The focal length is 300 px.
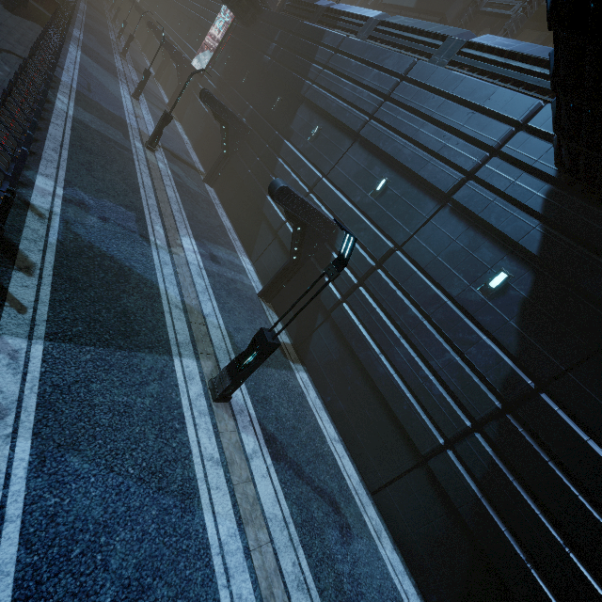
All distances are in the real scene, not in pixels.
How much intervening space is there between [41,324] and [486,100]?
47.5 ft

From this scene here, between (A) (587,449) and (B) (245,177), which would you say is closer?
(A) (587,449)

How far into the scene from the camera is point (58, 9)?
2416cm

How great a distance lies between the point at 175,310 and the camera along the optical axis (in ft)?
31.7

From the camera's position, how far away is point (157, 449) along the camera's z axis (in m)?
6.23

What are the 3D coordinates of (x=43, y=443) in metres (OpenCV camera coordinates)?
(-4.31, 2.39, 5.04)

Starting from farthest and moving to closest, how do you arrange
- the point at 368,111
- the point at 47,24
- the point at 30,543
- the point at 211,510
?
1. the point at 47,24
2. the point at 368,111
3. the point at 211,510
4. the point at 30,543

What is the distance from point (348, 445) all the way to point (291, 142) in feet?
53.4

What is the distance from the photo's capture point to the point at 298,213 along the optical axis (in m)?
11.7

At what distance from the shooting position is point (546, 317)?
7.94 meters

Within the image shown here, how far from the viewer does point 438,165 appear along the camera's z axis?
10.8 metres

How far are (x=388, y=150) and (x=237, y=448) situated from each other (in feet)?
40.1

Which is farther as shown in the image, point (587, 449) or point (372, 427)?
point (372, 427)

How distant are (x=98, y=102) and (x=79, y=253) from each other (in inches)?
632

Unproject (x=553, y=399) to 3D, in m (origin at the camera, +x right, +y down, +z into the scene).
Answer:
(6.39, 2.49, 7.62)

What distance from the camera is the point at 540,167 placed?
8711mm

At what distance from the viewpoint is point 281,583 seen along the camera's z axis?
5.98 meters

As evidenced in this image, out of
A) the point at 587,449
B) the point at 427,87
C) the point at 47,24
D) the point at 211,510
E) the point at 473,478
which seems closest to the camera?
the point at 211,510

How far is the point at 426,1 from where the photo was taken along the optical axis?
1022 inches

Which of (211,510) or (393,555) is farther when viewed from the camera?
(393,555)

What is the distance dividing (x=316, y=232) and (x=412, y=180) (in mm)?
4210

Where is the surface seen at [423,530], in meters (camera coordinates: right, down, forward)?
(3.48, 6.52, 8.53)

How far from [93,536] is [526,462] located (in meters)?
9.11
